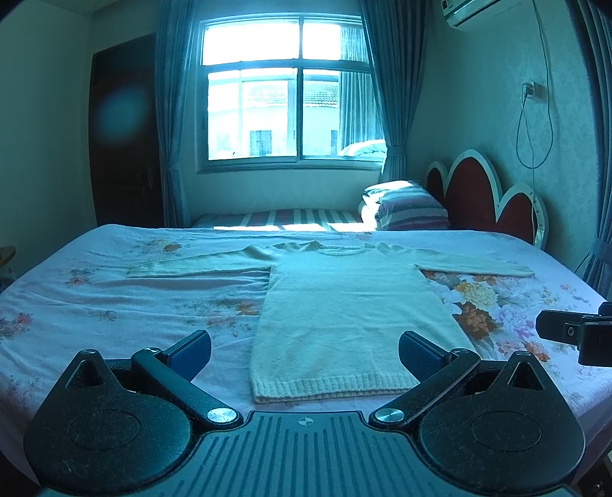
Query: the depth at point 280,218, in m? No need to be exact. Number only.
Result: 2.2
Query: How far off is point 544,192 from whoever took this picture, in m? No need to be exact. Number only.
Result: 1.0
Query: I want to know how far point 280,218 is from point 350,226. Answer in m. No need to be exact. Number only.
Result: 0.6
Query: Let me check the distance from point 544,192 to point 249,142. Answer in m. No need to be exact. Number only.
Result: 2.3
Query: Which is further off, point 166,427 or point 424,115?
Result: point 424,115
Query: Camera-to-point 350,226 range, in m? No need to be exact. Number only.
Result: 2.0
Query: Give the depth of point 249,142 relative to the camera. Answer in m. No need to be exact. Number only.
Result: 2.3
